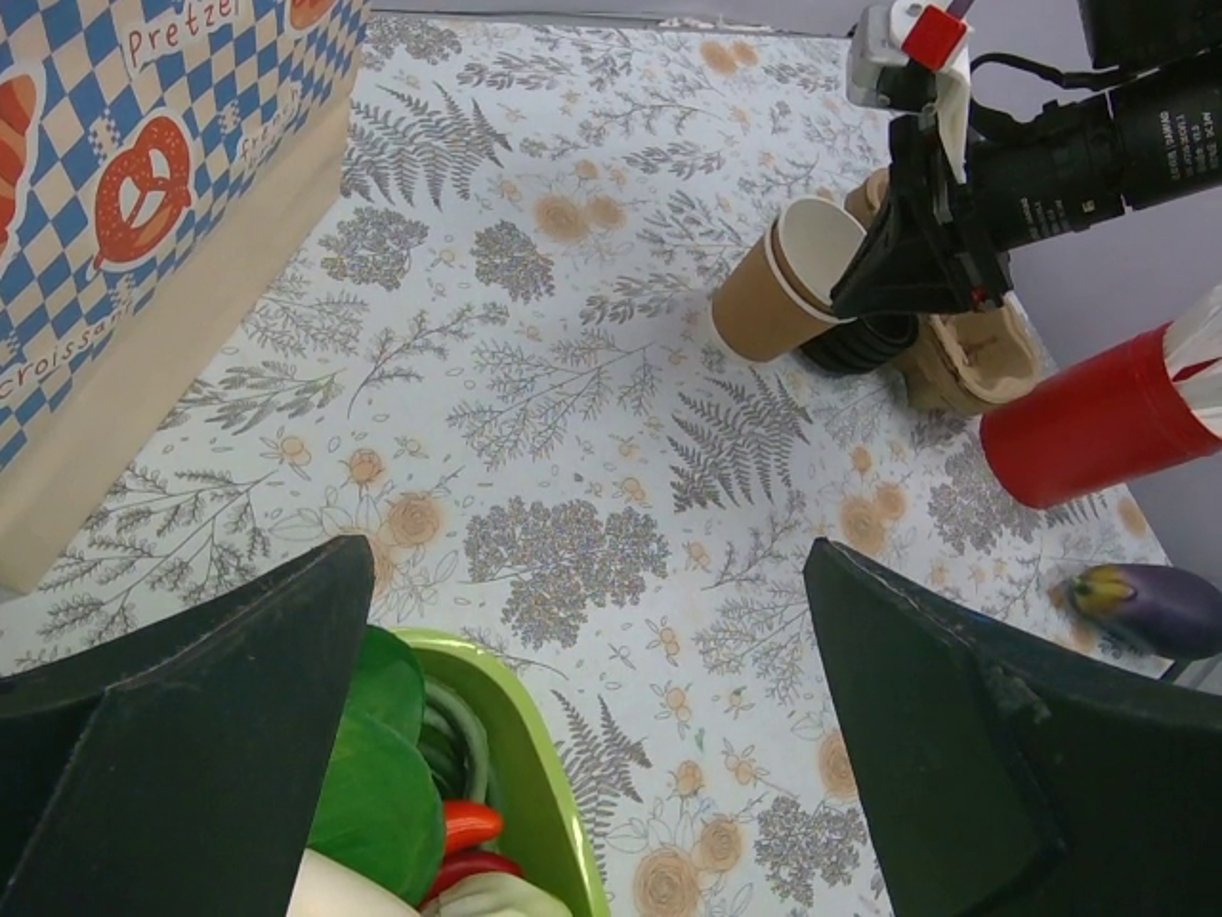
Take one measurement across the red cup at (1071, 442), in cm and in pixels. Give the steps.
Physical span ≈ 14.9 cm
Opposite edges: (997, 477), (1177, 393)
Apparent span = √((1177 - 997)² + (477 - 393)²) = 199 px
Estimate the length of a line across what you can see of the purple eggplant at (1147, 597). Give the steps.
Physical span ≈ 6.7 cm
Opposite edges: (1138, 646), (1154, 565)
Apparent span = √((1154 - 1138)² + (646 - 565)²) = 83 px
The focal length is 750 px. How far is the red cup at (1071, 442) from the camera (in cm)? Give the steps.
Distance = focal length · physical span / apparent span = 750 · 14.9 / 199 = 56.2 cm
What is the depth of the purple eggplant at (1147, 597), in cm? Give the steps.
Distance = focal length · physical span / apparent span = 750 · 6.7 / 83 = 60.5 cm
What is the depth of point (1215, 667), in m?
0.697
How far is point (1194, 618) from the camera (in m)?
0.588
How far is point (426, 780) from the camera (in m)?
0.246
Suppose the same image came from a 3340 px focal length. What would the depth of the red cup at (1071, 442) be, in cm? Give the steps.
Distance = focal length · physical span / apparent span = 3340 · 14.9 / 199 = 250.1 cm
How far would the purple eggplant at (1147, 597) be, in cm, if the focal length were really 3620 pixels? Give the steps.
Distance = focal length · physical span / apparent span = 3620 · 6.7 / 83 = 292.2 cm
